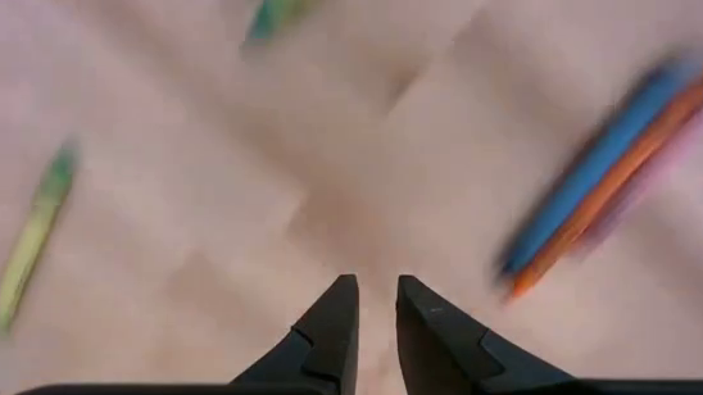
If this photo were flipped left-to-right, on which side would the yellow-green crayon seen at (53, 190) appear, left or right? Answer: Right.
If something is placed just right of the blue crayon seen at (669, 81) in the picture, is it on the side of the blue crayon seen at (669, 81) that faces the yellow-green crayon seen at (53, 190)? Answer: No.
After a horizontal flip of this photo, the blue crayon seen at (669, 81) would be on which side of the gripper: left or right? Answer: Left.
